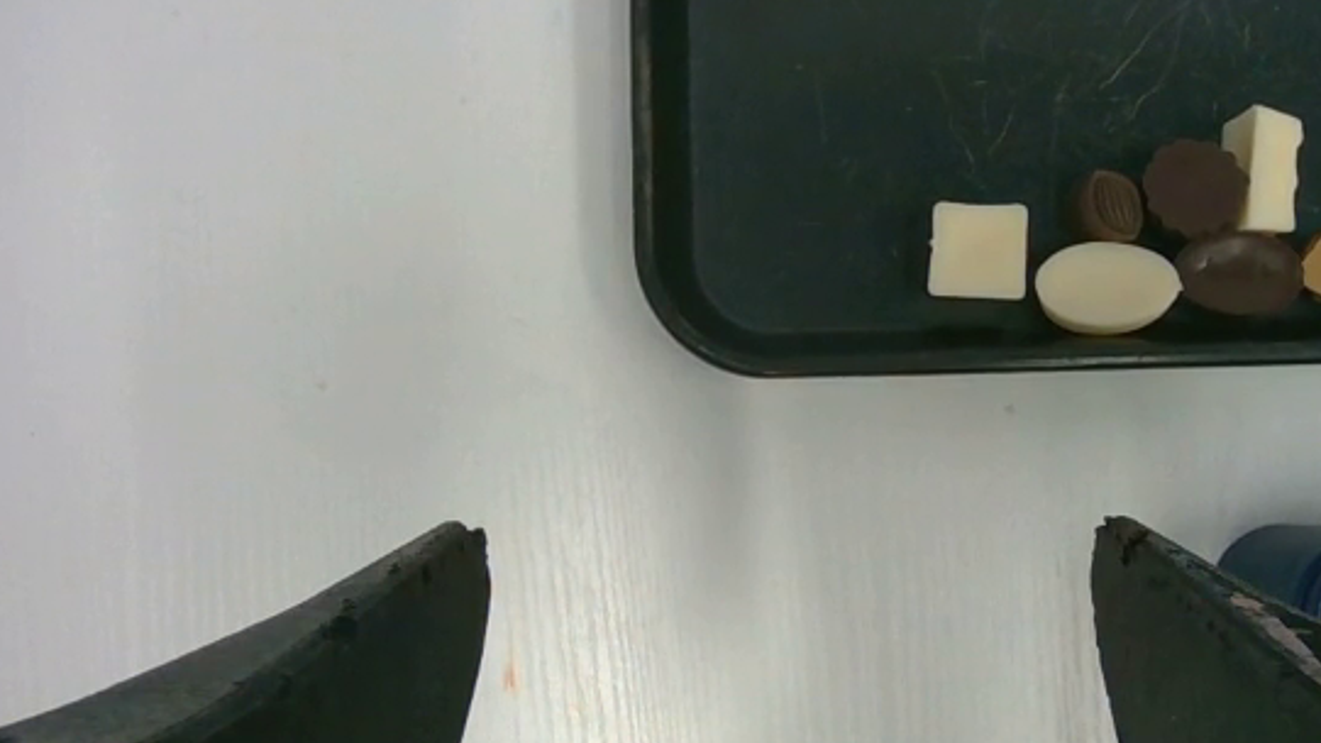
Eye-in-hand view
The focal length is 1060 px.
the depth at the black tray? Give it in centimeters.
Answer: 32.3 centimetres
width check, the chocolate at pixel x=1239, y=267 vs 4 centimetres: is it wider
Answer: no
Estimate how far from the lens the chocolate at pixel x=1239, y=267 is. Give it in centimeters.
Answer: 30.0 centimetres
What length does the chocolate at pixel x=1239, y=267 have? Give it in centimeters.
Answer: 3.4 centimetres
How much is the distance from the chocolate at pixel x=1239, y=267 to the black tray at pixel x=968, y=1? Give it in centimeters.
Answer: 11.5 centimetres
